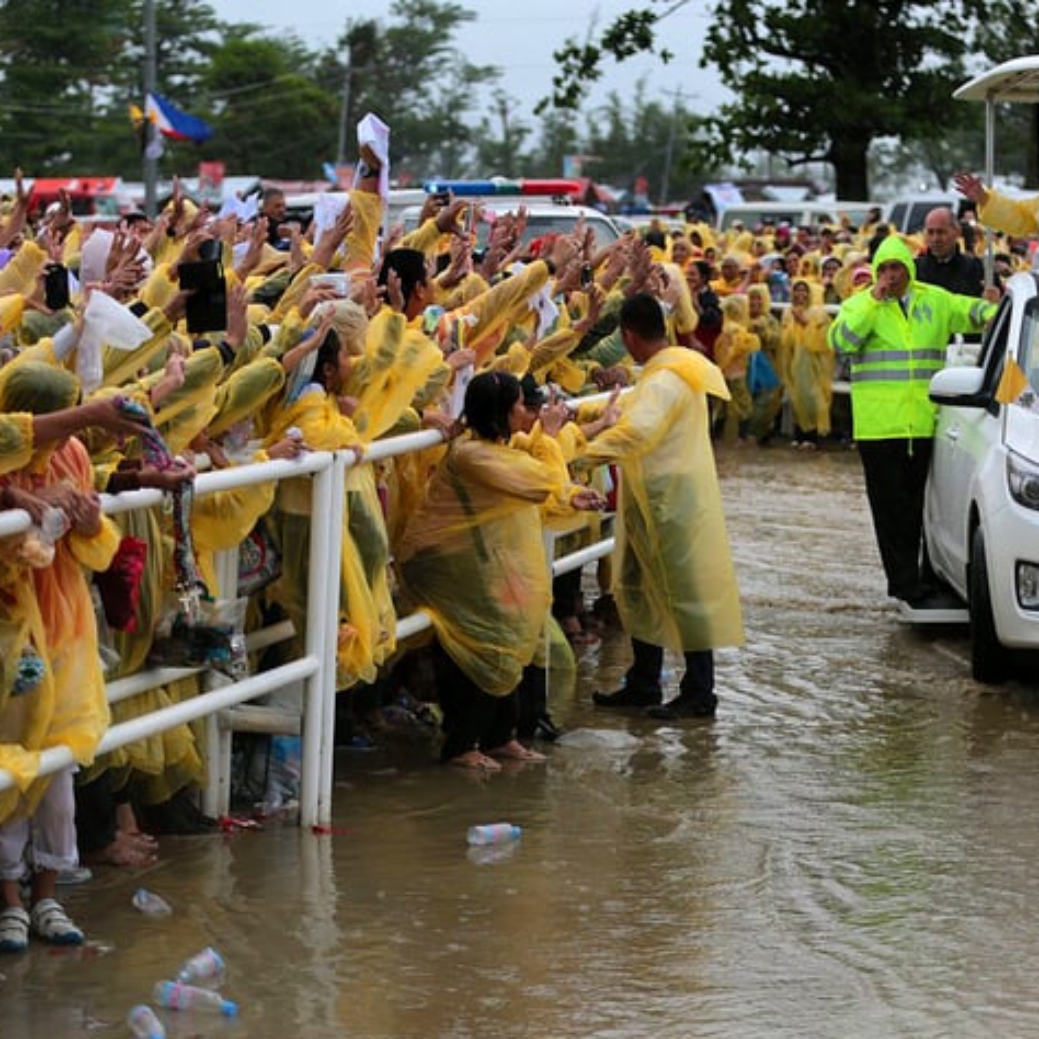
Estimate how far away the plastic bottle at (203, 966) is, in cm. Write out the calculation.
Opposite edges: (177, 972), (224, 971)
True size ≈ 11.1 cm
Size in pixels = √((224 - 177)² + (972 - 971)²) = 47 px
Focal length ≈ 2600 px
Depth = focal length × true size / size in pixels = 2600 × 11.1 / 47 = 614.0 cm
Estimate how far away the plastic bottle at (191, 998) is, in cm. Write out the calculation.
Opposite edges: (154, 996), (237, 1006)
True size ≈ 19.1 cm
Size in pixels = √((237 - 154)² + (1006 - 996)²) = 84 px
Depth = focal length × true size / size in pixels = 2600 × 19.1 / 84 = 591.2 cm
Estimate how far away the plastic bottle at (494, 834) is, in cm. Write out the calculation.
Opposite edges: (466, 838), (522, 830)
True size ≈ 16.7 cm
Size in pixels = √((522 - 466)² + (838 - 830)²) = 57 px
Depth = focal length × true size / size in pixels = 2600 × 16.7 / 57 = 761.8 cm
